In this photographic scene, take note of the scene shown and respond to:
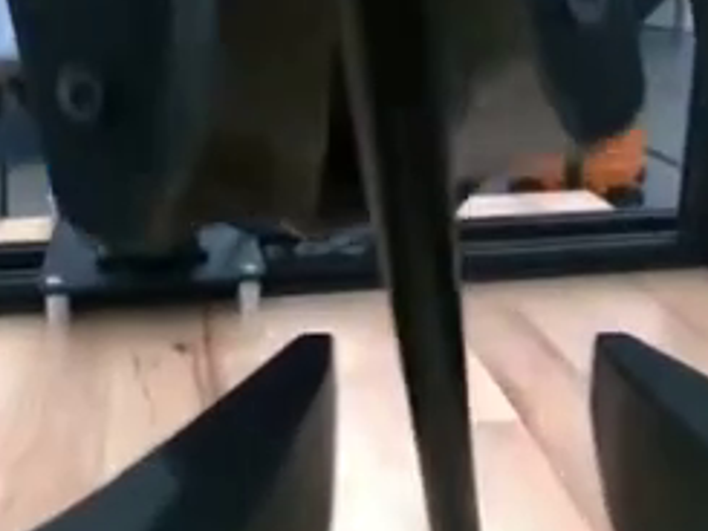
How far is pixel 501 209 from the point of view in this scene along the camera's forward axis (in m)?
0.679

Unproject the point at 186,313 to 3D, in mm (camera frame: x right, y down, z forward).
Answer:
(-95, 27, 538)

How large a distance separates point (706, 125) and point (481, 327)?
20.7cm

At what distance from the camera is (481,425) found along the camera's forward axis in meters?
0.424

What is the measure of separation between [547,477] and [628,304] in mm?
201

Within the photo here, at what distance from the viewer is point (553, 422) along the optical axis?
0.427 meters

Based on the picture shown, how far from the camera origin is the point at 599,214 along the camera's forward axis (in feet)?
2.127

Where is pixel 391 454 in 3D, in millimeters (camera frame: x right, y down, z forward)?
(16, 80, 400)

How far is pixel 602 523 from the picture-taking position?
14.08 inches

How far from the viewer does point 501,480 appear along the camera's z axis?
15.12 inches

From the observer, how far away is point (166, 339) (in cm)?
50.6

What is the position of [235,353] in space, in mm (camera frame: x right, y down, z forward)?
(-61, 45, 492)

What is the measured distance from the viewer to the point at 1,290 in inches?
20.76

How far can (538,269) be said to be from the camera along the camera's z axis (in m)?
0.594

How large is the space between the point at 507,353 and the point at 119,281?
0.219 m
